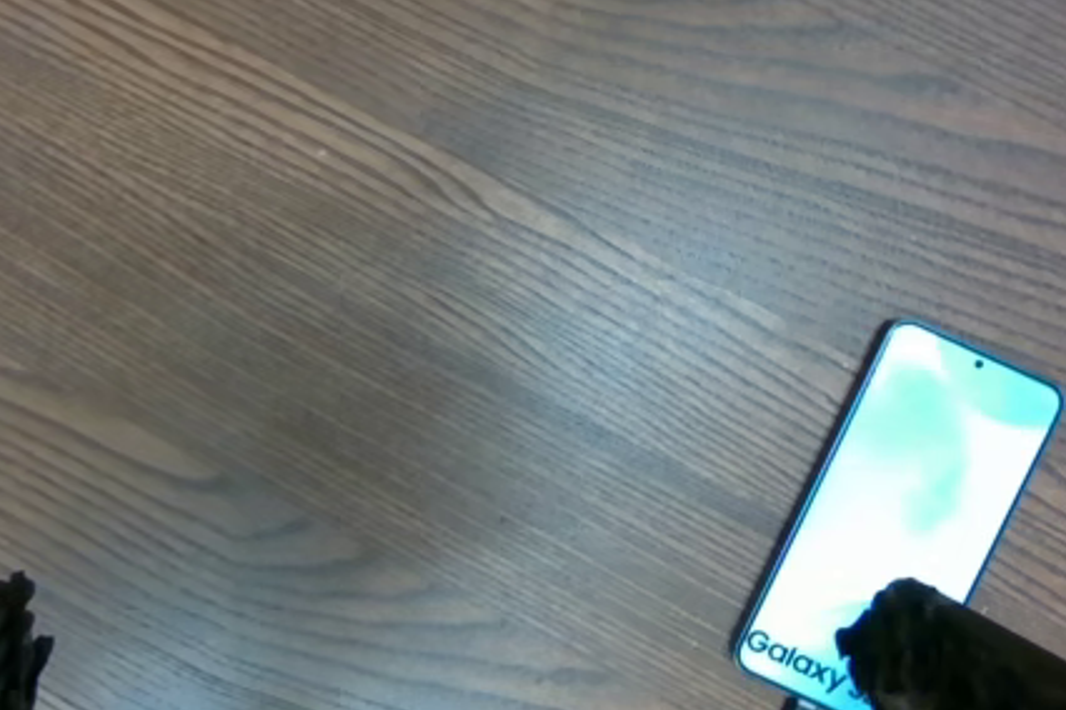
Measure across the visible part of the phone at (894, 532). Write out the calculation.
Actual size: about 15.6 cm
Endpoints: (813, 700), (981, 354)
Apparent size = sqrt((981 - 813)^2 + (700 - 354)^2) = 385 px
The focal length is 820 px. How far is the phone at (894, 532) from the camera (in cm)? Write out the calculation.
Distance from the camera = focal length * actual size / apparent size = 820 * 15.6 / 385 = 33.2 cm
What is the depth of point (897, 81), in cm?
32.9
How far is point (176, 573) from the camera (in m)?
0.345
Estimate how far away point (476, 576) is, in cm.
33.9
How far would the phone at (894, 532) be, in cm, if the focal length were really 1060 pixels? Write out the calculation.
Distance from the camera = focal length * actual size / apparent size = 1060 * 15.6 / 385 = 43.0 cm
